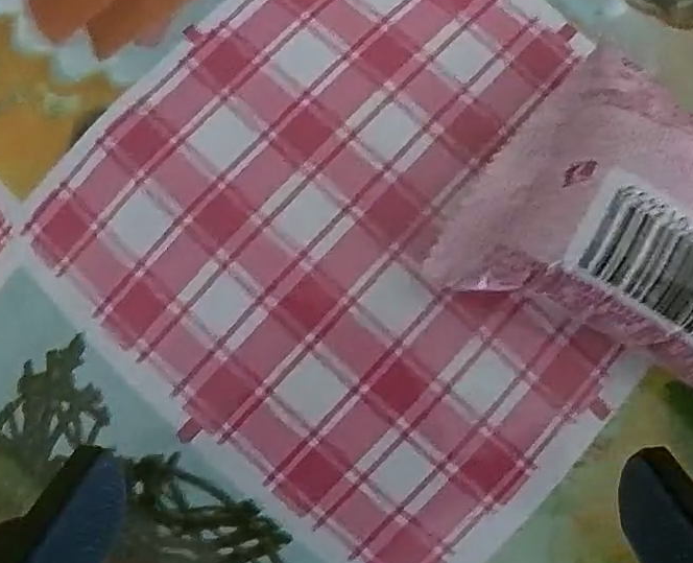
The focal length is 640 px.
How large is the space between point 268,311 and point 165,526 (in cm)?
5.3

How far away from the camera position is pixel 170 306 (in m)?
0.13

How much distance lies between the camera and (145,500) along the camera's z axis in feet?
0.43

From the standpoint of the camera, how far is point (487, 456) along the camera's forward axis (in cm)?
13.2

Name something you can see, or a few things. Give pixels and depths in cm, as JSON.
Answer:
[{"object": "barcode", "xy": [664, 268], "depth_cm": 10.4}]

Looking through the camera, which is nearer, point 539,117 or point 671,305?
point 671,305

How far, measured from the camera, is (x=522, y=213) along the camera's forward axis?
11.6 cm

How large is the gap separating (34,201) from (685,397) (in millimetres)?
158

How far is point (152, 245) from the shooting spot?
135 mm

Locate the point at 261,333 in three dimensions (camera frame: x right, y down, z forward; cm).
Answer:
(-1.8, 1.1, 13.4)

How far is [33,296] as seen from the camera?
134 mm

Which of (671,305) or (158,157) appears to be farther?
(158,157)

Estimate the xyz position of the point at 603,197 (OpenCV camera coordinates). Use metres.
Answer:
(0.046, -0.015, 0.108)

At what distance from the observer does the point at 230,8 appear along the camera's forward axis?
141 mm

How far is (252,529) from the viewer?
13.0 centimetres

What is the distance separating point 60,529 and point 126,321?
0.06 metres

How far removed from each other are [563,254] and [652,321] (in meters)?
0.02
